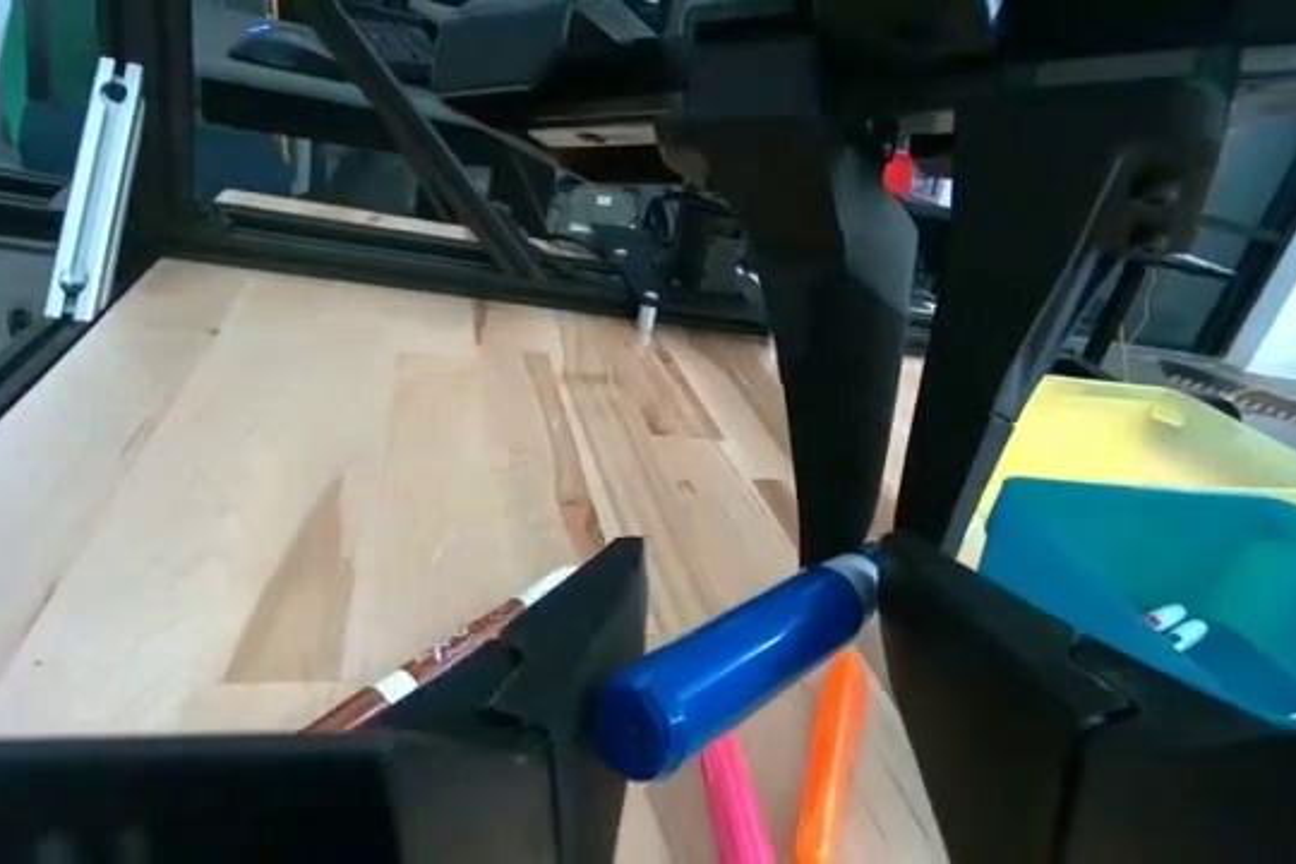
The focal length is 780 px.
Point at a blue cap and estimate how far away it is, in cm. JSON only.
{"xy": [726, 666], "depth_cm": 8.1}
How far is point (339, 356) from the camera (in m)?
0.41
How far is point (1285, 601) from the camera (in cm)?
36.2
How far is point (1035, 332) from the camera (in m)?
0.12
